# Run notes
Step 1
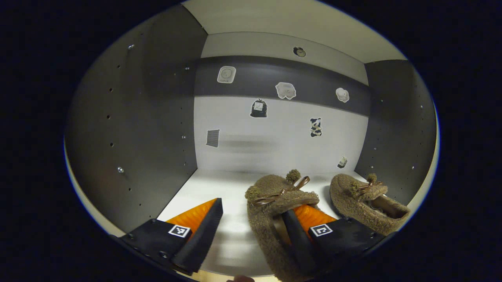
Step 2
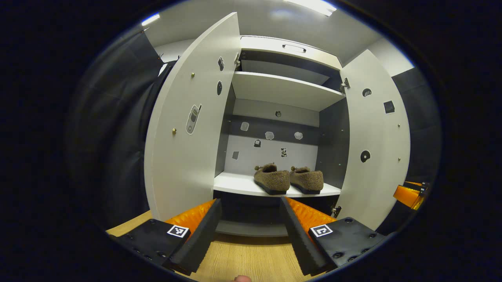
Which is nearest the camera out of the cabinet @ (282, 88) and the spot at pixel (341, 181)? The spot at pixel (341, 181)
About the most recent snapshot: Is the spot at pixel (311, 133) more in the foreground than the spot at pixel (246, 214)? No
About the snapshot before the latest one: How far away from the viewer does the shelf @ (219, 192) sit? 24.8 cm
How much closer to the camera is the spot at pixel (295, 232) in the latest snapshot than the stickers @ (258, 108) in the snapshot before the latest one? 20.8 cm
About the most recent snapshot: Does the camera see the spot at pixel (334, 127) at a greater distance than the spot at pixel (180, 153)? Yes
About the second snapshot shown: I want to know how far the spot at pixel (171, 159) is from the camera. 14.7 cm
